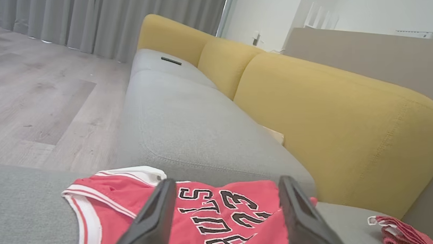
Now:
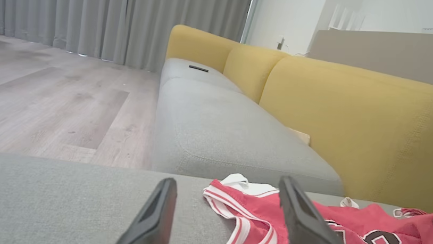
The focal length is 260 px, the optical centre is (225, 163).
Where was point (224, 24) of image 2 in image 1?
[199, 15]
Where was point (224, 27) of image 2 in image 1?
[199, 18]
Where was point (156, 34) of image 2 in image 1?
[127, 23]
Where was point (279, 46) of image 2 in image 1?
[254, 41]
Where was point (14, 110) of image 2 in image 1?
out of view
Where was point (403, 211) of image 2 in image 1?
[378, 219]
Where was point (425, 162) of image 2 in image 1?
[397, 165]
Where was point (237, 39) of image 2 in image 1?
[213, 32]
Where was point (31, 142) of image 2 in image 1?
out of view
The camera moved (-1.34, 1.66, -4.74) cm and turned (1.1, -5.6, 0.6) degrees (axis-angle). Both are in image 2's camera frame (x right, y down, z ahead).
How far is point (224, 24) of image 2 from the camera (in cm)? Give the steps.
Same point in image 1: (199, 15)
Lens distortion: small
Corrected for the turn = (199, 15) rotated by (-1.1, 5.6, -0.6) degrees = (223, 22)
Disparity in y = 22 - 24 = -2 px, too small to triangulate
Depth by eye: about 344.1 cm
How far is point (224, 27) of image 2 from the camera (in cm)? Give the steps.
Same point in image 1: (199, 18)
Lens distortion: small
Corrected for the turn = (199, 18) rotated by (-1.1, 5.6, -0.6) degrees = (223, 25)
Disparity in y = 25 - 27 = -2 px, too small to triangulate
Depth by eye: about 345.8 cm
